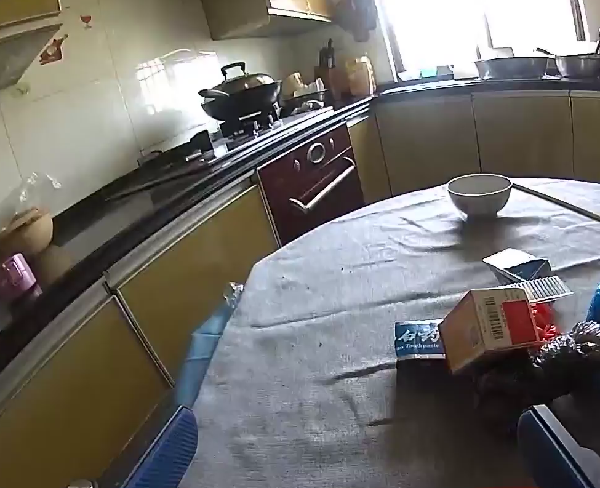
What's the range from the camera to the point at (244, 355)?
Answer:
17.3 in.
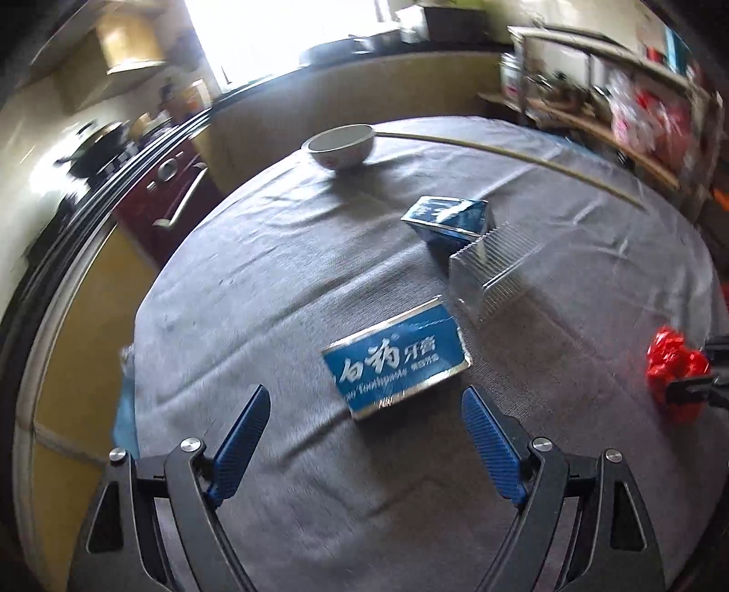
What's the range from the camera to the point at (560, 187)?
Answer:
11.4 in.
